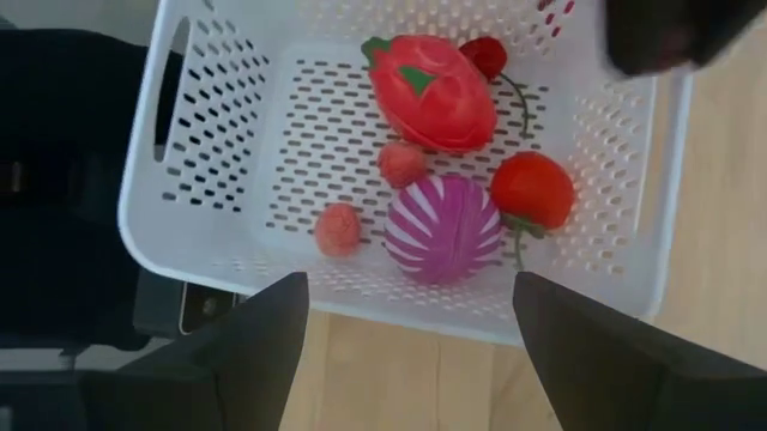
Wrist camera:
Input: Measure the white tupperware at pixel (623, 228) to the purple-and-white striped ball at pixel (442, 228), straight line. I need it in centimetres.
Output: 7.1
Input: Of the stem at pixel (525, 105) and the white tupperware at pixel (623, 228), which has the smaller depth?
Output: white tupperware
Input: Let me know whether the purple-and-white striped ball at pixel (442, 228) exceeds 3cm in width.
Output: Yes.
